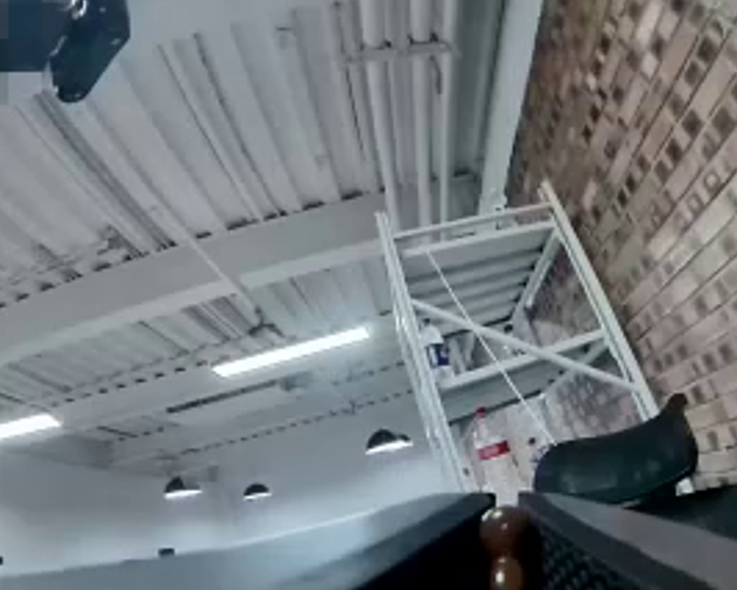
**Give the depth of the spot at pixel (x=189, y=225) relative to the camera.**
About 267.6 cm.

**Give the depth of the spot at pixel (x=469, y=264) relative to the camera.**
About 143.4 cm.

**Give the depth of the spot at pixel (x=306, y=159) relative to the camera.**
About 238.3 cm.

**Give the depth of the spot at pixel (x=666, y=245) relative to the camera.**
About 78.6 cm.

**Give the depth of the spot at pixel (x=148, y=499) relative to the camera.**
About 481.7 cm.

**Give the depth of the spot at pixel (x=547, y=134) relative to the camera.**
About 126.4 cm.

